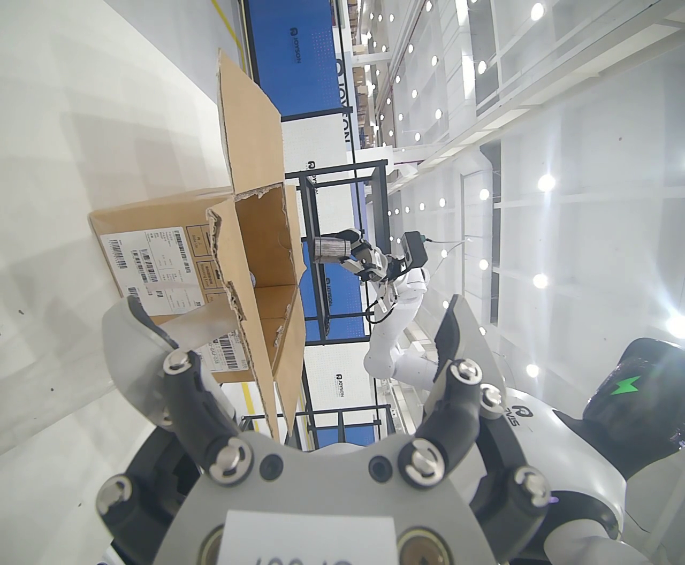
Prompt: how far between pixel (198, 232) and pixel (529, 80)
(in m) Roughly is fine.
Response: 5.4m

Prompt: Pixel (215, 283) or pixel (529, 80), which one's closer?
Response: pixel (215, 283)

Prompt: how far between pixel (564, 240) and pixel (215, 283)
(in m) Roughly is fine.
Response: 5.1m

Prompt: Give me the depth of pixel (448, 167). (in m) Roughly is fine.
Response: 5.6m

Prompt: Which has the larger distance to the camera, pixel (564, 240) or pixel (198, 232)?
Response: pixel (564, 240)

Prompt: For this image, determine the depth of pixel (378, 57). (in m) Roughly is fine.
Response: 5.6m

